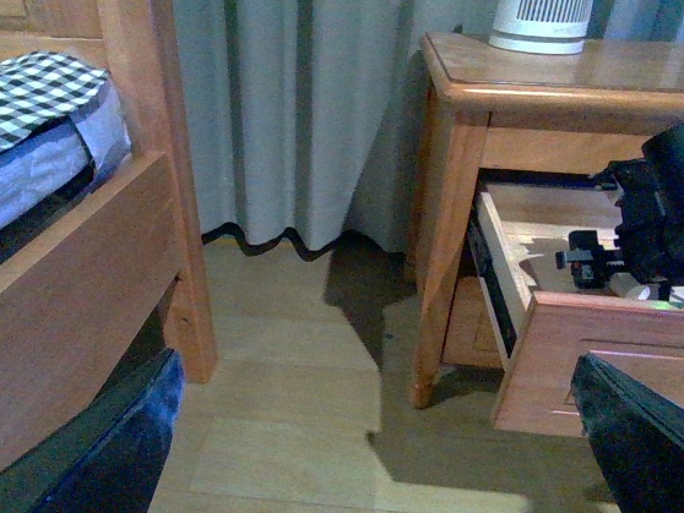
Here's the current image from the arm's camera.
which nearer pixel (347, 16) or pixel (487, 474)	pixel (487, 474)
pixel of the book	not visible
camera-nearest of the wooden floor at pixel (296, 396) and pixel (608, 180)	pixel (608, 180)
